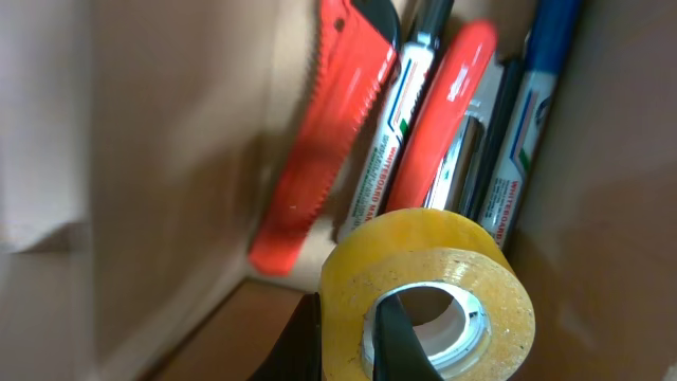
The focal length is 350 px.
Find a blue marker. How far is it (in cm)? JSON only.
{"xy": [534, 116], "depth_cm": 14.2}
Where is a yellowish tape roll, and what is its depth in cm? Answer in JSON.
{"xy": [424, 264], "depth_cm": 7.9}
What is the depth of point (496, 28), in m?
0.147
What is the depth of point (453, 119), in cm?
14.3
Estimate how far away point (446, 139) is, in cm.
14.5
